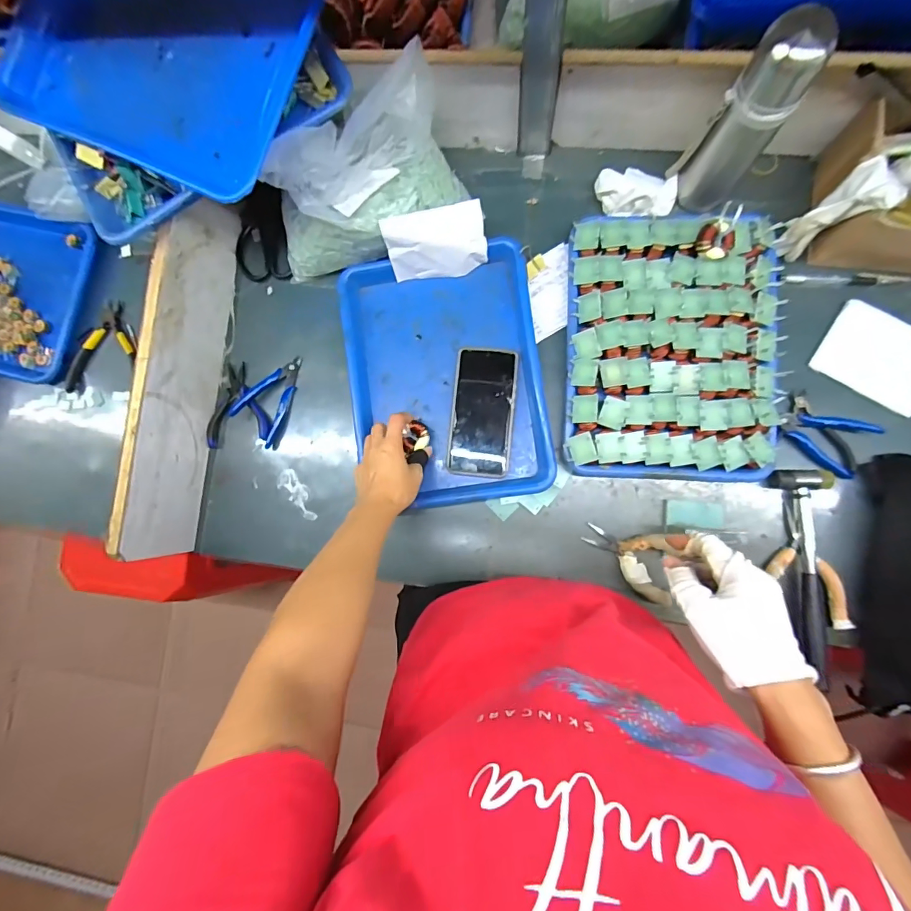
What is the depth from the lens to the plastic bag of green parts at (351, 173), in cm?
53.2
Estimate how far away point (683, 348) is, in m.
0.507
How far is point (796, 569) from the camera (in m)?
0.496
